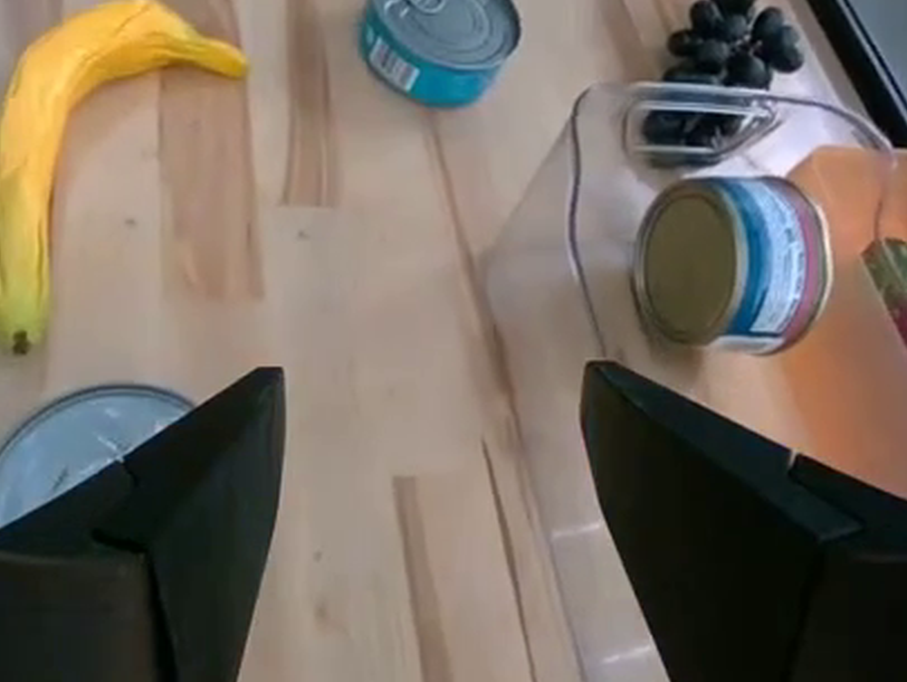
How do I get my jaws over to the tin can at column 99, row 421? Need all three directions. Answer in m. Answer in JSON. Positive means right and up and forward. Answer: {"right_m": -0.105, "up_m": -0.074, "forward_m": 0.115}
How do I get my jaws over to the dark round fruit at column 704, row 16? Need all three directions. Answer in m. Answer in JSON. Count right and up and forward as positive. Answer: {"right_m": 0.189, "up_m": 0.051, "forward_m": 0.381}
